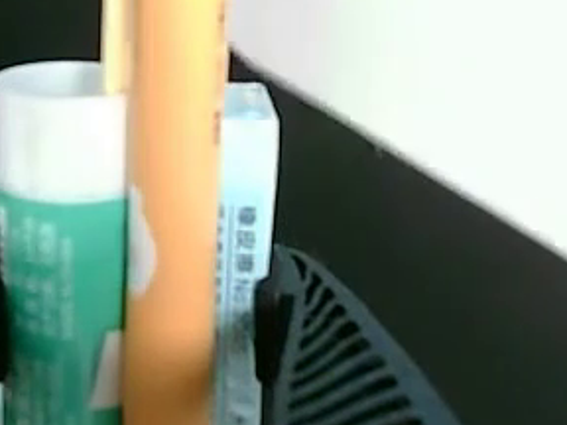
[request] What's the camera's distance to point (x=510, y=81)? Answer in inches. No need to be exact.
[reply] 20in
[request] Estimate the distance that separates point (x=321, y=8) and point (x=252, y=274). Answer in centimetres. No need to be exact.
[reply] 43cm
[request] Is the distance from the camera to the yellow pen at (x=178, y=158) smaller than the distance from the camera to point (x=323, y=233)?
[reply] yes
